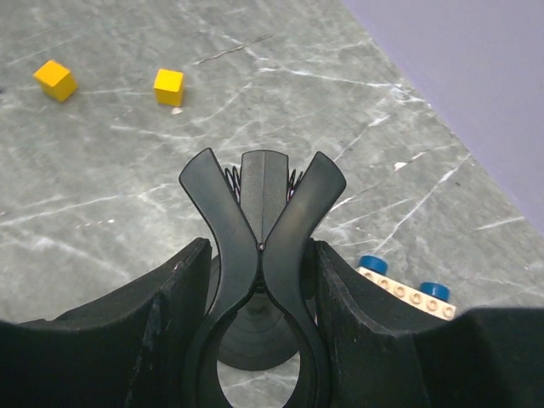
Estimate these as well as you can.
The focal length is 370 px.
Please check if the small yellow cube at (54, 76)'s width goes beyond 50 millimetres. Yes or no? no
How far is the small yellow cube at (54, 76) from where the picture was taken? A rough figure will do. Spell it out. three hundred sixty-one millimetres
